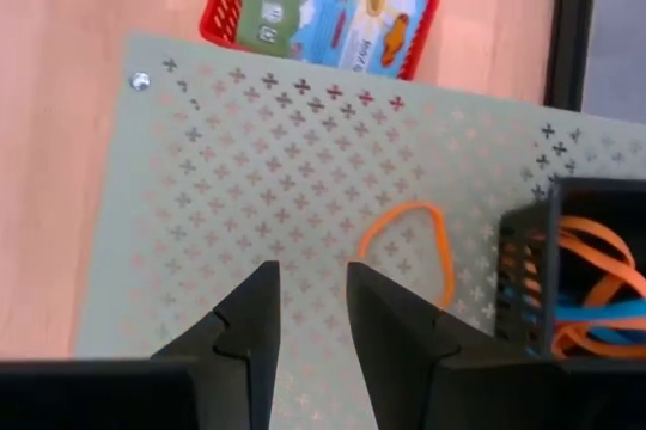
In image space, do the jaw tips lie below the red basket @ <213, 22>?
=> yes
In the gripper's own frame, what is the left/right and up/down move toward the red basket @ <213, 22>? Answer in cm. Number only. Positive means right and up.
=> [-5.9, 8.6]
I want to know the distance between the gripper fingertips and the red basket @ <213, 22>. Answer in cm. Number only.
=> 23.2
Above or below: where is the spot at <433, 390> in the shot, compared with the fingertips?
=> below
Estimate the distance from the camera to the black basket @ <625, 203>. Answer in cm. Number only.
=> 15.7
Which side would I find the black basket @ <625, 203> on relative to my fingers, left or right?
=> right
